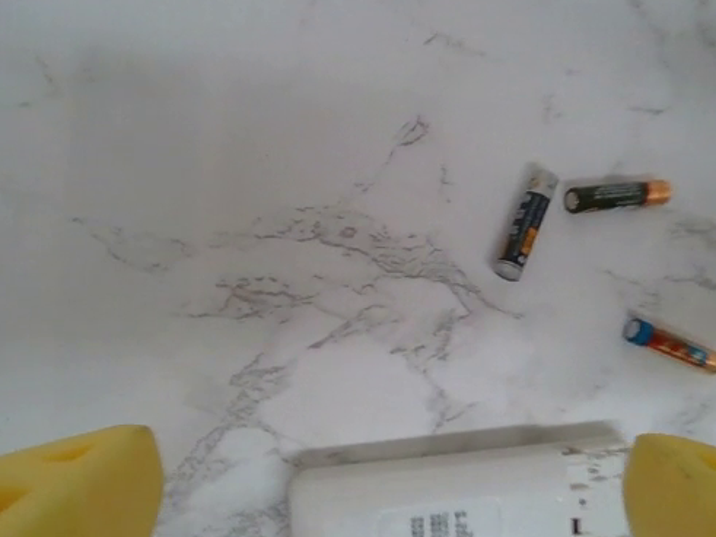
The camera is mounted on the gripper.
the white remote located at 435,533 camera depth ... 17.7 cm
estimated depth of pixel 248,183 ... 19.3 cm
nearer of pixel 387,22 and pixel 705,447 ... pixel 705,447
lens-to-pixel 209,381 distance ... 18.4 cm
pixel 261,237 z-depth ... 19.2 cm
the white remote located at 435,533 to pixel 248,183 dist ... 12.8 cm
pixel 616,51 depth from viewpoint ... 23.1 cm
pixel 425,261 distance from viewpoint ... 20.4 cm
